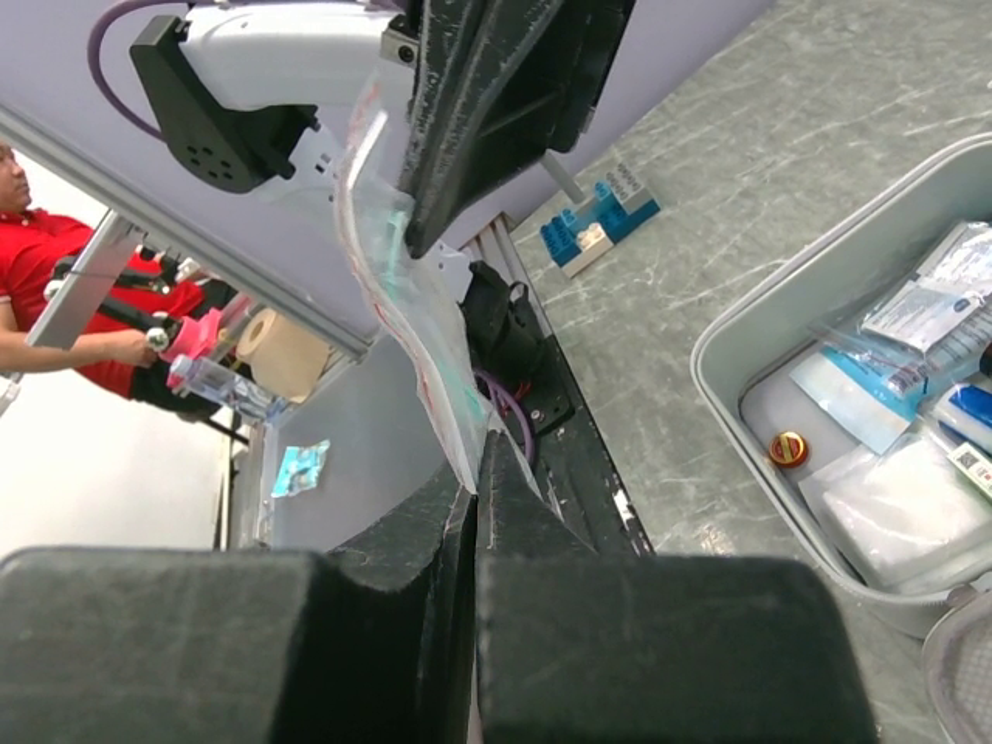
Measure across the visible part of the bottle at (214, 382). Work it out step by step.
Physical span ≈ 19.0 cm
Edges: (173, 366), (284, 410)
Apparent span = √((284 − 173)² + (410 − 366)²) = 119 px
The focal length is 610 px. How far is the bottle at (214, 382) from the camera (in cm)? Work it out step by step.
Depth = focal length × physical span / apparent span = 610 × 19.0 / 119 = 97.4 cm
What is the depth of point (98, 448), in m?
2.28
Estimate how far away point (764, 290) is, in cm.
43.5
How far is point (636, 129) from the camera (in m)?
0.78
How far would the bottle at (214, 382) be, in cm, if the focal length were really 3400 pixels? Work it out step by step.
Depth = focal length × physical span / apparent span = 3400 × 19.0 / 119 = 542.9 cm
